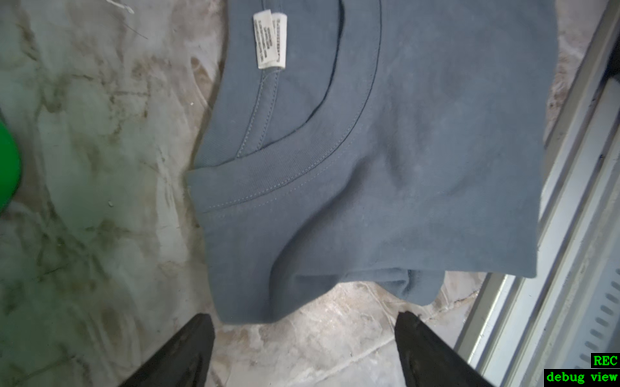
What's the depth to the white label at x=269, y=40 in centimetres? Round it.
The depth is 13 cm.
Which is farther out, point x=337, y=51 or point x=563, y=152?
Point x=563, y=152, I'd say.
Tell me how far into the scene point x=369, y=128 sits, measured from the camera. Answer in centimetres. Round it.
Point x=369, y=128 sits about 13 cm away.
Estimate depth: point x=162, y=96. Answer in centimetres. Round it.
Point x=162, y=96 sits about 13 cm away.
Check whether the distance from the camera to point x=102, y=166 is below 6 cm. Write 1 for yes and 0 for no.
0
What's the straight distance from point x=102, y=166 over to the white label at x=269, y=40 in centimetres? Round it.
It comes to 12 cm.
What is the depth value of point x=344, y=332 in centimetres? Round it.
It's 16 cm away.
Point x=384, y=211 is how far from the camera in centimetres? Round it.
Depth: 13 cm.
